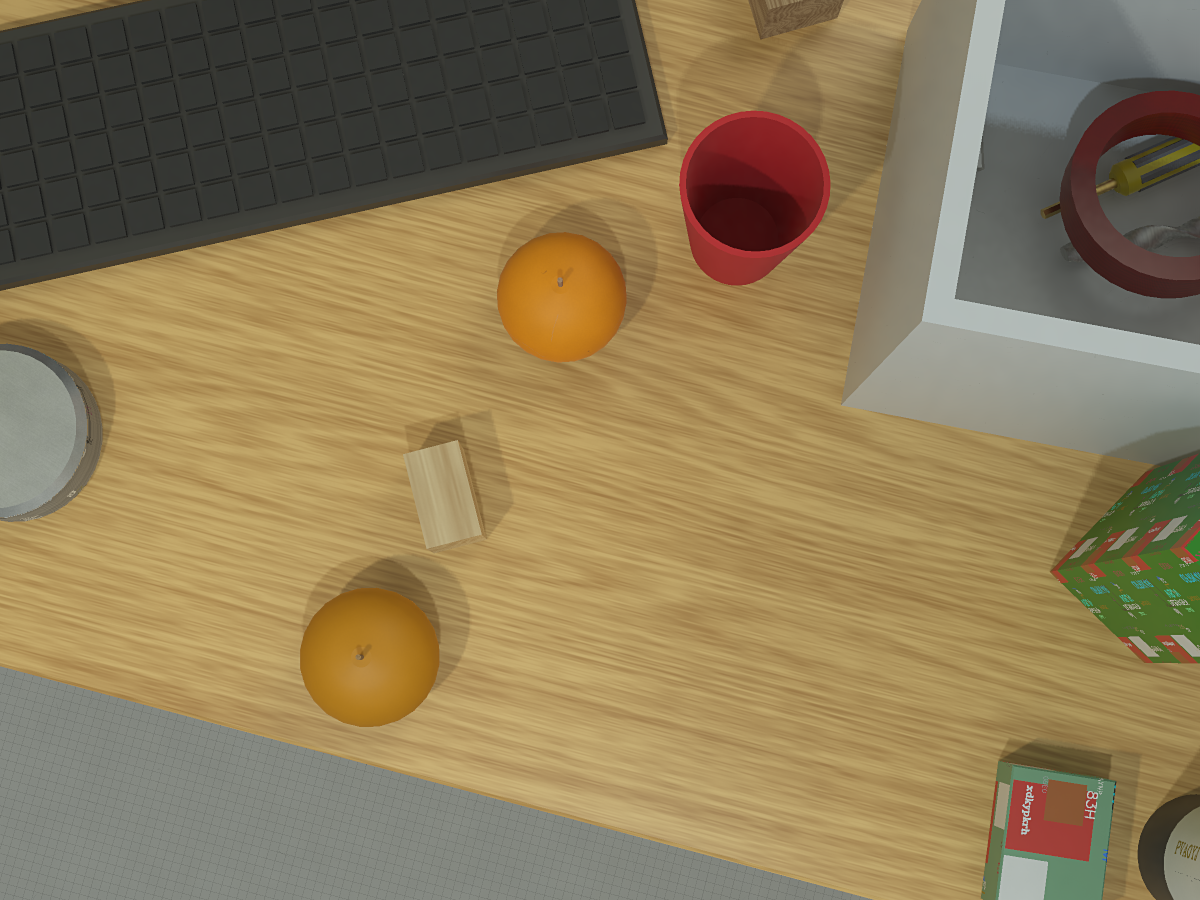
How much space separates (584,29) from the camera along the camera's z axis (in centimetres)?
87.5

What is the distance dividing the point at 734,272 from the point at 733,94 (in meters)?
0.12

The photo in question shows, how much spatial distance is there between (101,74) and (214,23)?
0.06 metres

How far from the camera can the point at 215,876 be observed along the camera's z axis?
5.740 feet

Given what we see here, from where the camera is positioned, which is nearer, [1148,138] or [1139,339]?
[1139,339]

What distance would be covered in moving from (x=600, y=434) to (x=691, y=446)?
46 mm

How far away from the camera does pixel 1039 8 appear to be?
811 mm

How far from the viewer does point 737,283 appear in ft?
2.85

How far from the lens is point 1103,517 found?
85.8 cm

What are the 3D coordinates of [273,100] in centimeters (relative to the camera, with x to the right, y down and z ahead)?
(-16.5, -17.6, 87.1)

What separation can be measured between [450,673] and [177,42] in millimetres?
348

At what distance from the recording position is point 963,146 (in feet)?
2.16

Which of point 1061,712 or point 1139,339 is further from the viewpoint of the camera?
point 1061,712

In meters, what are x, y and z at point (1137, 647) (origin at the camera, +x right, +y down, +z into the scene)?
(0.261, 0.096, 0.840)

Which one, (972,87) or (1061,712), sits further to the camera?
(1061,712)

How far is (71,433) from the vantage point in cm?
83.3

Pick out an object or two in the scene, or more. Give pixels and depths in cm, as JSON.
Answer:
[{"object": "cup", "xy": [751, 194], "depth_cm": 87.1}, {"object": "block", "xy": [444, 497], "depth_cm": 82.7}]

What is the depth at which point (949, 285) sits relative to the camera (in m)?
0.65
